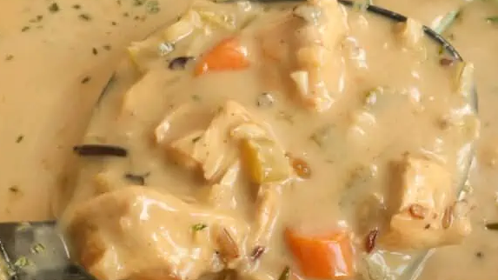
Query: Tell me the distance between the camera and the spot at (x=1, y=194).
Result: It's about 373mm away.
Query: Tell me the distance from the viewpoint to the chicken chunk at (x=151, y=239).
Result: It's roughly 340mm from the lens.
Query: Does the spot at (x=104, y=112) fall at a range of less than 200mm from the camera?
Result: No.
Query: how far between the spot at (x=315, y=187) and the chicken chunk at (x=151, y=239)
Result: It's about 42mm.
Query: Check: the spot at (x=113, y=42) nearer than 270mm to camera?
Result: No.
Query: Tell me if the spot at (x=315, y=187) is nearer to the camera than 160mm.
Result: No.
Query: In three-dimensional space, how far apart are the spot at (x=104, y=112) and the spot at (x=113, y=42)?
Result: The distance is about 31mm.
